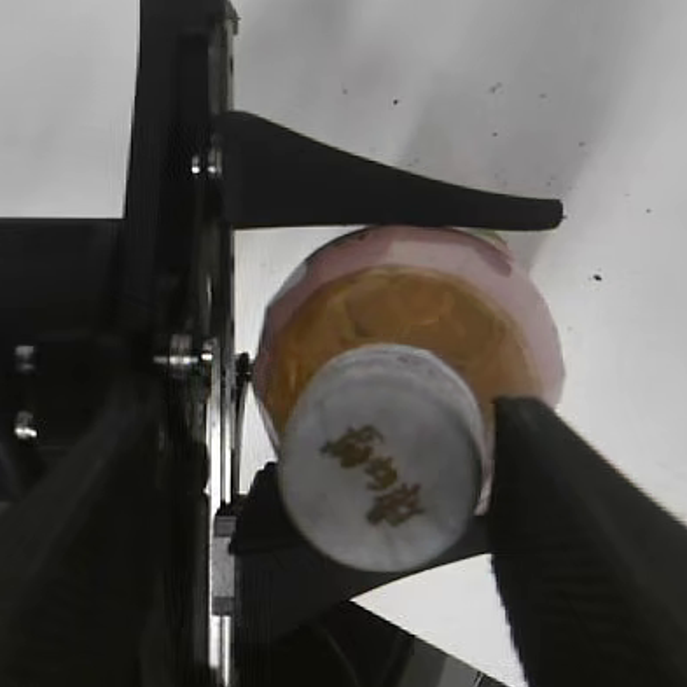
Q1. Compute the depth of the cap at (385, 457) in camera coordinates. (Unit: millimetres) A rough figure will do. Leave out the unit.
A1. 116

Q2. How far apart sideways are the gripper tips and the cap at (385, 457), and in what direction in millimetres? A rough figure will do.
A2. right by 8

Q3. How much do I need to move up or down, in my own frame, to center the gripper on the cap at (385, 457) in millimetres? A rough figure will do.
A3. up by 4

